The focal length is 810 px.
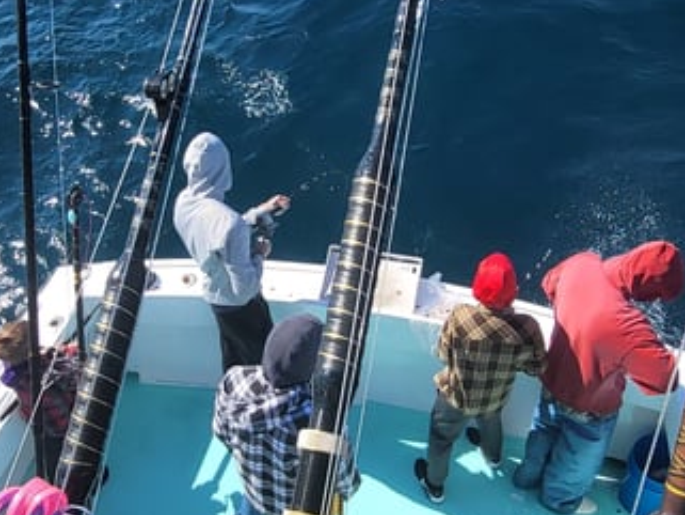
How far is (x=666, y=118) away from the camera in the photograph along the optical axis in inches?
284

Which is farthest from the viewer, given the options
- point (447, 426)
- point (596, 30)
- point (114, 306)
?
point (596, 30)

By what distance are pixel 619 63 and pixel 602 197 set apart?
1.75 meters

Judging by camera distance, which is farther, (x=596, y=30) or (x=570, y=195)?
(x=596, y=30)

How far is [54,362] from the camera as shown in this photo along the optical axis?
144 inches

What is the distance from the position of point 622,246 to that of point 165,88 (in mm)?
4155

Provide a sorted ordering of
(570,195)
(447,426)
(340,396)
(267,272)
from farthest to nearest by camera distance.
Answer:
(570,195) → (267,272) → (447,426) → (340,396)

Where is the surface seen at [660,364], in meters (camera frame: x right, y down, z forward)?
(1.28, 0.43, 3.37)

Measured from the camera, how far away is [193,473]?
4.38 meters

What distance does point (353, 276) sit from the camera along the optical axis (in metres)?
2.39

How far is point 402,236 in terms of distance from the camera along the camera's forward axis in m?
6.67

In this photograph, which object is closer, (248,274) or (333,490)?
(333,490)

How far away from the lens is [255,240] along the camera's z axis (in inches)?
168

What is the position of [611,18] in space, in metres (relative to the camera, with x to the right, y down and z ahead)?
(2.61, -2.33, 8.20)

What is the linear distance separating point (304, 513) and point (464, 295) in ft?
8.26

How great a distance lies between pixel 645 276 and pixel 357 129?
4465 mm

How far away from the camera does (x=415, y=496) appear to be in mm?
4319

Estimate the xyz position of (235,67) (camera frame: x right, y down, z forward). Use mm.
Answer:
(-1086, -1911, 8161)

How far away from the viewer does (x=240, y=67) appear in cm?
816

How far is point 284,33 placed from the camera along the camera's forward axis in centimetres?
850

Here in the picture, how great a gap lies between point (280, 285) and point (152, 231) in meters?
1.44

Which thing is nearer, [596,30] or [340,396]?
[340,396]

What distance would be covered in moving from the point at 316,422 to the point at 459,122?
5518 millimetres
